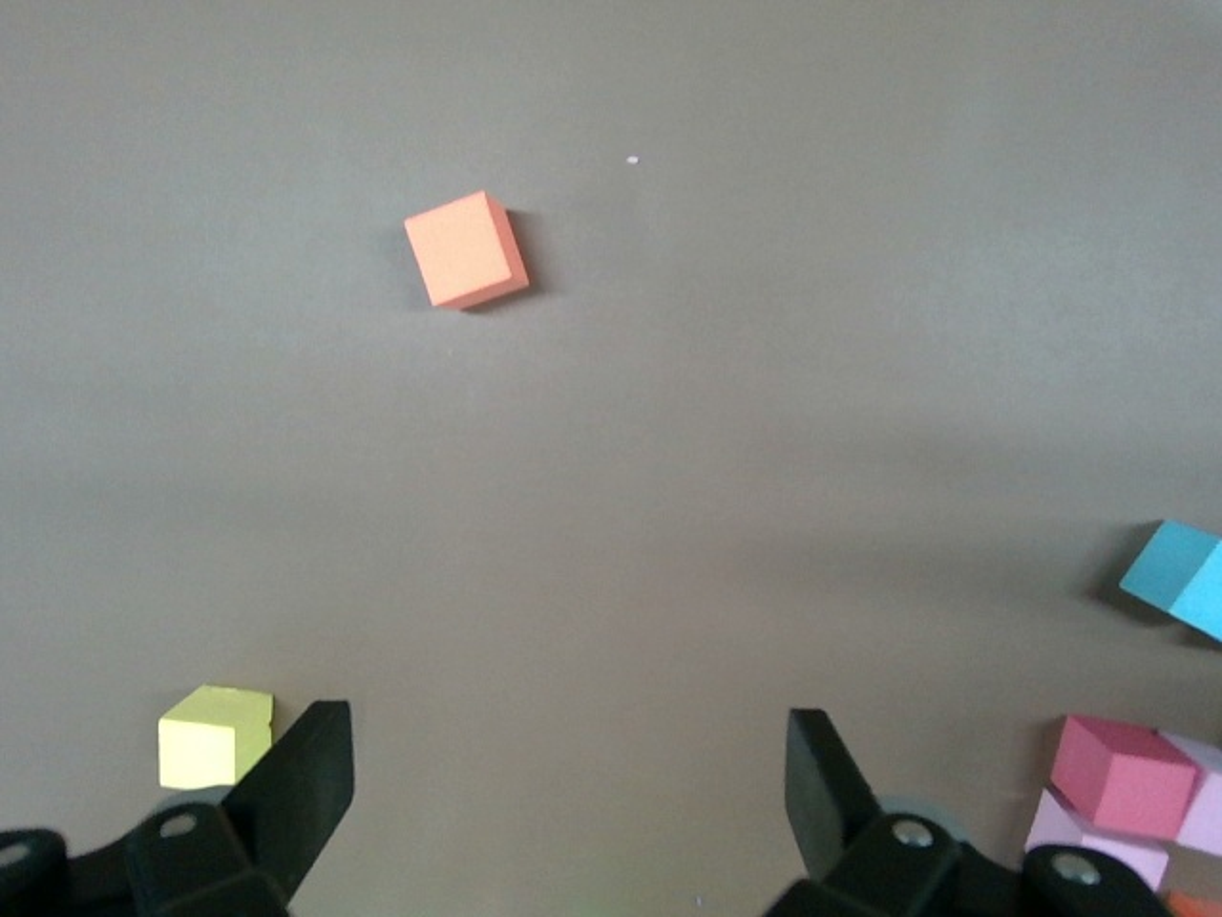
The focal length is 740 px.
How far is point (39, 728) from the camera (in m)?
0.657
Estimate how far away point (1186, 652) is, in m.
0.573
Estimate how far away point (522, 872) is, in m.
0.646
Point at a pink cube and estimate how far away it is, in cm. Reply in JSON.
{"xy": [1190, 835], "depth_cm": 53.6}
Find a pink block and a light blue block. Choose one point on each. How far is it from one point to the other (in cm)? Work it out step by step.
Pink block: pixel (1117, 772), depth ~ 53.0 cm
Light blue block: pixel (1173, 574), depth ~ 52.0 cm
Offset across the image ~ 14.9 cm
Depth offset = 53.0 - 52.0 = 1.0 cm
Straight-line distance = sqrt(offset across the image**2 + depth offset**2) = sqrt(14.9**2 + 1.0**2) = 14.9 cm
